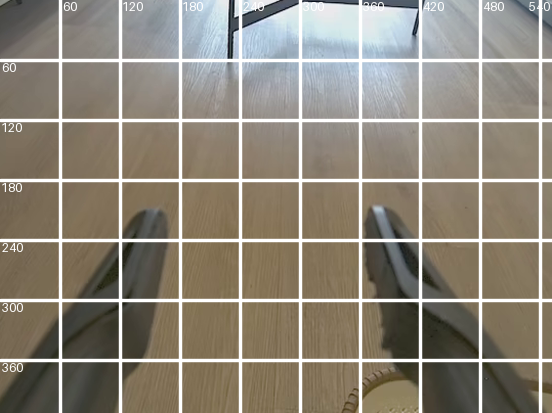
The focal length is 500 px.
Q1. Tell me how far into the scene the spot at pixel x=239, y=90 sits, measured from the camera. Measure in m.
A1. 1.268

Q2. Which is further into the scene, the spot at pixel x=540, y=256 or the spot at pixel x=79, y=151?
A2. spot at pixel x=79, y=151

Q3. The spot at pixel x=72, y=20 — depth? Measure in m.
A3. 1.580

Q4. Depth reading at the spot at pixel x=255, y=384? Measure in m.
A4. 0.646

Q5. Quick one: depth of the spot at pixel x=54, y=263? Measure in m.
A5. 0.785

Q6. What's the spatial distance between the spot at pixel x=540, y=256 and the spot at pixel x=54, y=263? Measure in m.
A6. 0.795

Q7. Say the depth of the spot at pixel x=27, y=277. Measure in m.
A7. 0.764

